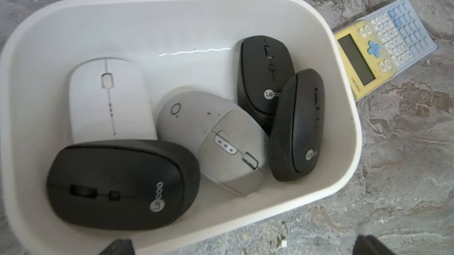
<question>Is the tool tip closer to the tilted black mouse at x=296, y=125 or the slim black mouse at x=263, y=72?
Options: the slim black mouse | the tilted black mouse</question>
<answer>the tilted black mouse</answer>
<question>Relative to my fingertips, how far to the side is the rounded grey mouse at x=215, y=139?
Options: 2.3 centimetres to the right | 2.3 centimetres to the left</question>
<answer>2.3 centimetres to the left</answer>
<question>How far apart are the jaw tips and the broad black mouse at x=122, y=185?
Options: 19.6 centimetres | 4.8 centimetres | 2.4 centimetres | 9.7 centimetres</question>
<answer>9.7 centimetres</answer>
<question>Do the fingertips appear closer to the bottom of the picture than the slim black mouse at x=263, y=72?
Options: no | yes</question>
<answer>yes</answer>
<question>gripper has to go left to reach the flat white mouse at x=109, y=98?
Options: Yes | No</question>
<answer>Yes</answer>
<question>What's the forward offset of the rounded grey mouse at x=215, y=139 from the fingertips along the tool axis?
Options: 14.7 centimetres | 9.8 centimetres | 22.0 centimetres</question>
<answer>9.8 centimetres</answer>
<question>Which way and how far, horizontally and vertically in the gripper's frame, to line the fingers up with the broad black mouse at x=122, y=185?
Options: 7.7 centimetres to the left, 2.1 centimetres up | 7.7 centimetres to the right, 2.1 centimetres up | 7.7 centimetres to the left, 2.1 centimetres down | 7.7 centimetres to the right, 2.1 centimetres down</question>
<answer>7.7 centimetres to the left, 2.1 centimetres down</answer>
